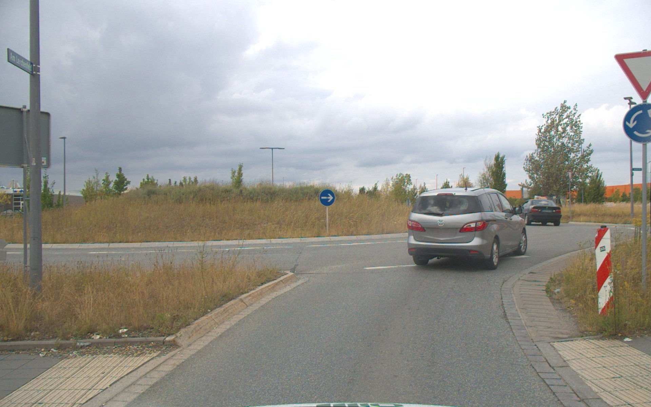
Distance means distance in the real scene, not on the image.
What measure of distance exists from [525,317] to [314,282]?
3.79 metres

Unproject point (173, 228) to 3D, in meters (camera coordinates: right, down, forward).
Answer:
(-5.79, 0.97, 20.16)

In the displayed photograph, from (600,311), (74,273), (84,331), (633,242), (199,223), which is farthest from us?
(199,223)

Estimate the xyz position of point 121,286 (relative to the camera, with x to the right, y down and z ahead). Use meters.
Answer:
(-2.87, 1.12, 7.50)

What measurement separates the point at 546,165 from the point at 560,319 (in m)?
53.8

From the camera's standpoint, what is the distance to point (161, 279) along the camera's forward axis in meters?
8.44

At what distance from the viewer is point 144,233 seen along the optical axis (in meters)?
19.9

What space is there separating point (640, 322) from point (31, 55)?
8.11 metres

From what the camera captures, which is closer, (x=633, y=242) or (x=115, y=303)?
(x=115, y=303)

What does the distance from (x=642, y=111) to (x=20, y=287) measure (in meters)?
9.15

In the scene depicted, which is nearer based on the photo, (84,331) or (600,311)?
(84,331)

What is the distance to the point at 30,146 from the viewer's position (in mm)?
8736

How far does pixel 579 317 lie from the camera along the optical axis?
6.70 metres

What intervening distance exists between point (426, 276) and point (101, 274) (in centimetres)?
554

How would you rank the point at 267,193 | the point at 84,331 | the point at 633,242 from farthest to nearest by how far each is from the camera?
the point at 267,193
the point at 633,242
the point at 84,331

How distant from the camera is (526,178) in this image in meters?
58.5

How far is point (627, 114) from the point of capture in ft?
28.0

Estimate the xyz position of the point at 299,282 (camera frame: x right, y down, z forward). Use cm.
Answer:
(-55, 137, 957)

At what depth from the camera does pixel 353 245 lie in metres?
16.1

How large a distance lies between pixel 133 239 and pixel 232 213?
4.45 meters

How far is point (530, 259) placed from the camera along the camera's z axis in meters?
12.5

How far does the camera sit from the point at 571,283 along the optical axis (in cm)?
906
